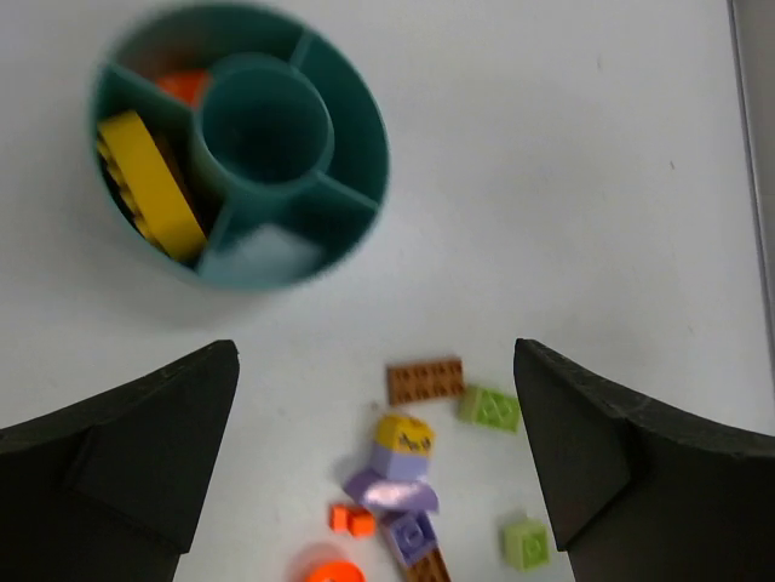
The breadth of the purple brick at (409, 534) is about 1.3 inches.
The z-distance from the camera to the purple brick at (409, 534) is 13.7 inches.
